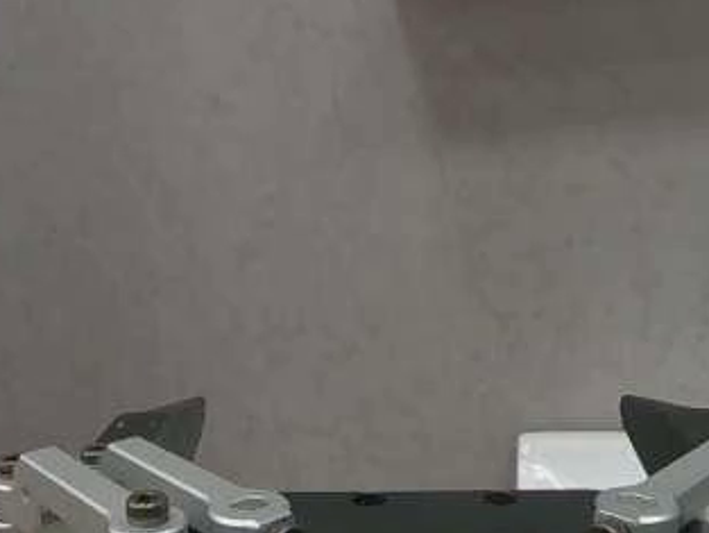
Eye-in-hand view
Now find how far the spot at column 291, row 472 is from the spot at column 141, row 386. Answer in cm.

My estimate is 15.4 cm.

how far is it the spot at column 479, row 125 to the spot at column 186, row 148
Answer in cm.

The distance is about 24.6 cm.

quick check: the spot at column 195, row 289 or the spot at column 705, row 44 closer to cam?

The closer one is the spot at column 705, row 44.

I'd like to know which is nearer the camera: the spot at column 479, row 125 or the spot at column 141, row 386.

The spot at column 479, row 125 is in front.

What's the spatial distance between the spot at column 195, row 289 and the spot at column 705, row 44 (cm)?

The distance is about 45.3 cm.

